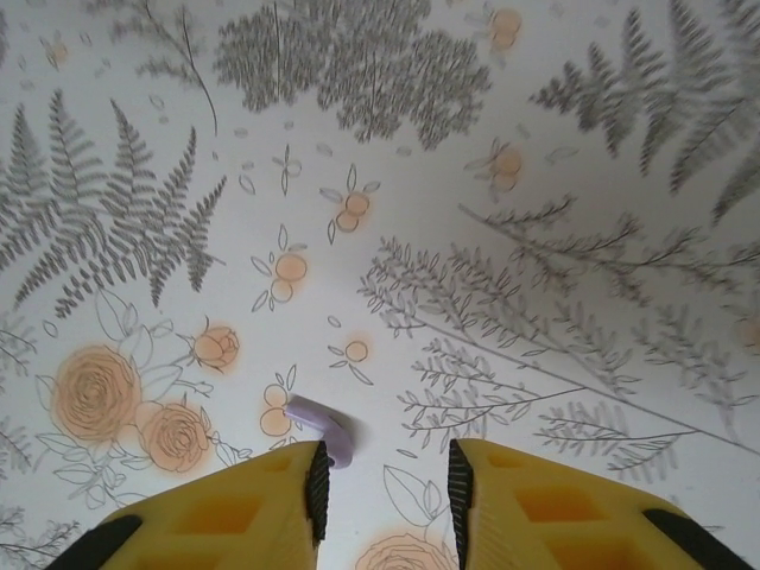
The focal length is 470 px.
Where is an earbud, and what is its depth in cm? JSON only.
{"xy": [321, 428], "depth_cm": 17.9}
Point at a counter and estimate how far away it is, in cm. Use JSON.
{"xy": [558, 214], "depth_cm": 17.7}
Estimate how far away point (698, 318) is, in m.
0.17
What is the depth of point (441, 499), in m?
0.17
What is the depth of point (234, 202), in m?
0.20
